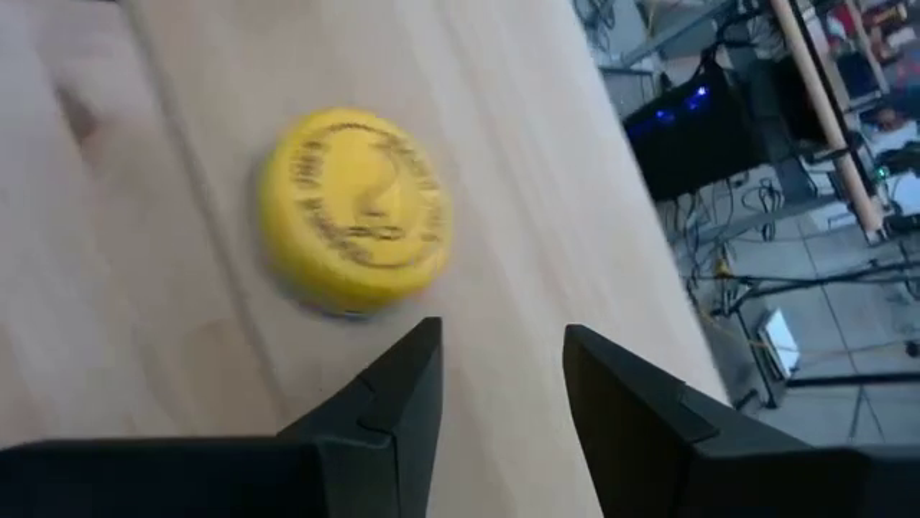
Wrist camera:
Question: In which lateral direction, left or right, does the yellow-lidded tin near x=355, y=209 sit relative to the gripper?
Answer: Left

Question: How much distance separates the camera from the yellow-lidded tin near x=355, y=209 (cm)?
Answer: 10.3 cm

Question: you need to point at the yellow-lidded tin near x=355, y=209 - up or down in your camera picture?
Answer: Up

